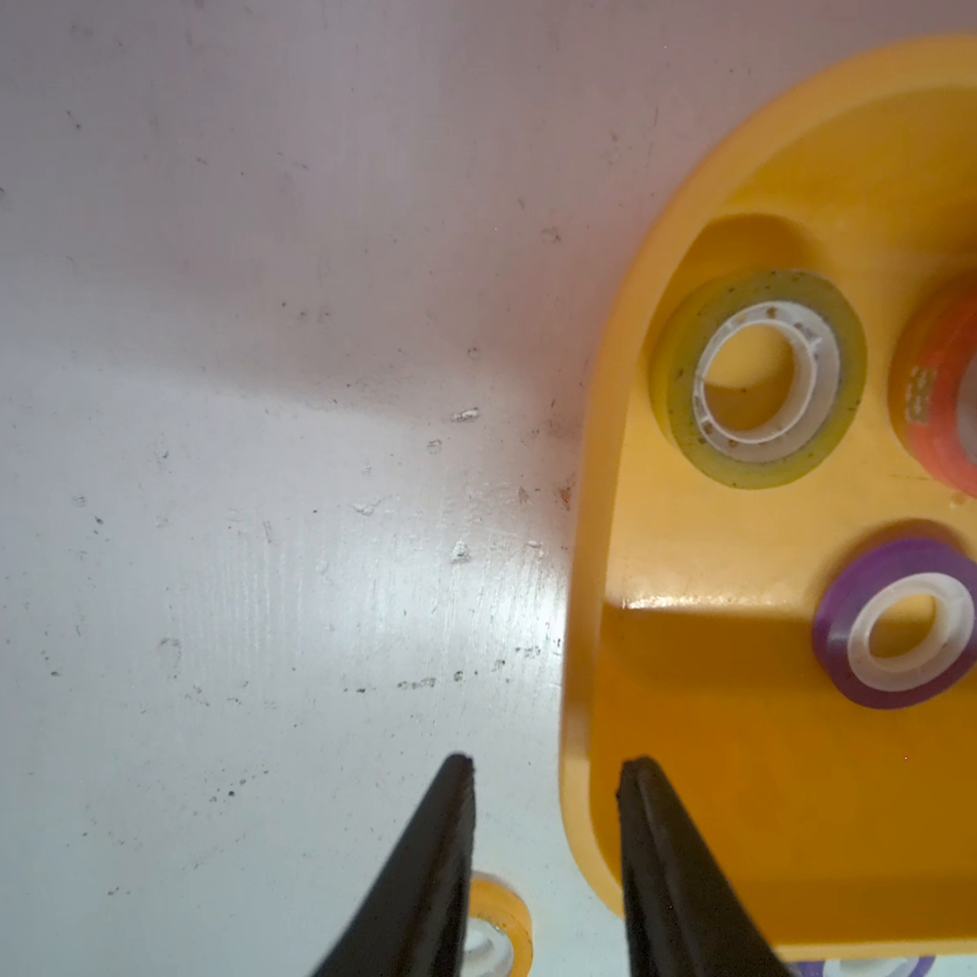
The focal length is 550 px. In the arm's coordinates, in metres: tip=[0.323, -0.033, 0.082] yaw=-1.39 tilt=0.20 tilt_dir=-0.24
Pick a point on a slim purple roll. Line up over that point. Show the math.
Slim purple roll: at (916, 556)
Where the gripper would land: (523, 588)
Offset right in the picture ≈ 0.114 m
Offset up in the picture ≈ 0.009 m
Picture right, in the arm's axes = (cos(yaw), sin(yaw)) = (cos(-1.39), sin(-1.39)) = (0.180, -0.984)
Picture up, in the arm's axes = (-sin(yaw), cos(yaw)) = (0.984, 0.180)
Move = offset right · picture right + offset up · picture up = 0.114 · (0.180, -0.984) + 0.009 · (0.984, 0.180) = (0.029, -0.111) m
Target = tip + move = (0.323, -0.033) + (0.029, -0.111) = (0.352, -0.144) m
Distance to move = √(0.029² + (-0.111)²) = 0.115 m
Lined up already (within 0.02 m)? 0.115 ≥ 0.02, so no
